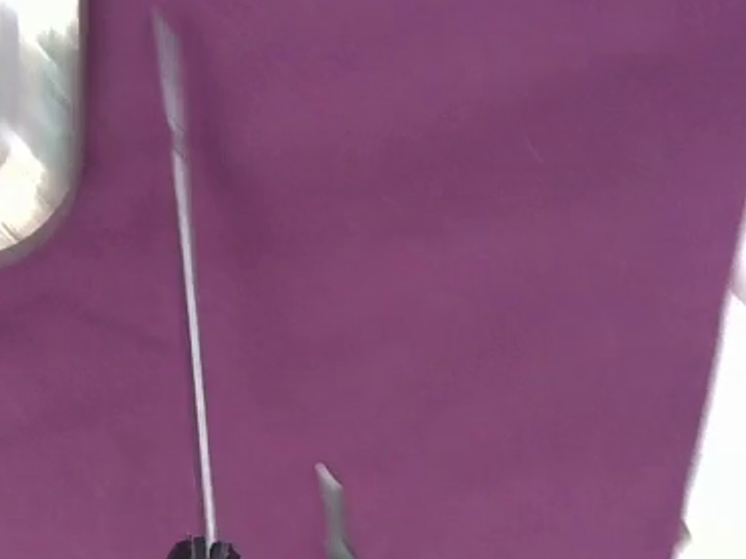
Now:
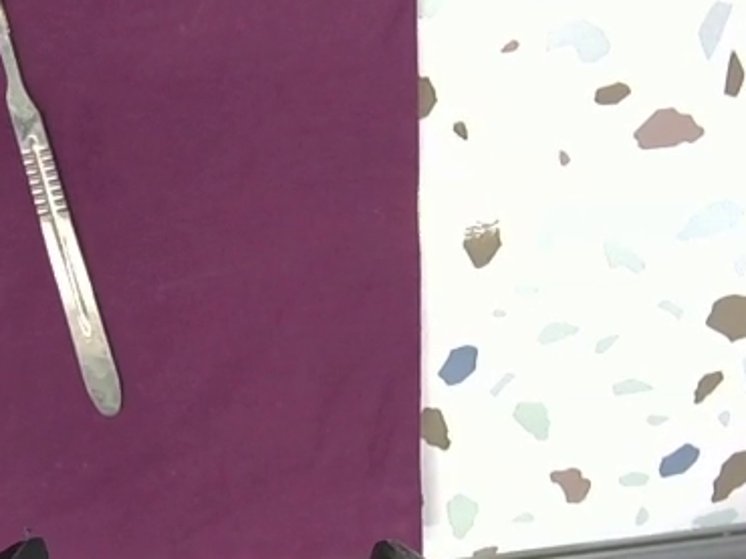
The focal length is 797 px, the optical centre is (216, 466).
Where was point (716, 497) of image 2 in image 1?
out of view
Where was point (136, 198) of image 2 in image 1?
out of view
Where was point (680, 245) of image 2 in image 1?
out of view
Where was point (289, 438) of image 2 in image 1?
out of view
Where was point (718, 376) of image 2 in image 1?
out of view
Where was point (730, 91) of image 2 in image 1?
out of view
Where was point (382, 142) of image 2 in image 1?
out of view
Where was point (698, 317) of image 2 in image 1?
out of view
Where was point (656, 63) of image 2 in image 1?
out of view
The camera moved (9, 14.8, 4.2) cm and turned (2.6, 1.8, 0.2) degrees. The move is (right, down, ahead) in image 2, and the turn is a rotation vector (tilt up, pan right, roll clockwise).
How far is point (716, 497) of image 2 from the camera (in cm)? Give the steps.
Match in image 1: out of view, so can't triangulate
Estimated depth ≈ 31.0 cm
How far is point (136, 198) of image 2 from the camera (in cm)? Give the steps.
Match in image 1: out of view, so can't triangulate
Estimated depth ≈ 24.5 cm
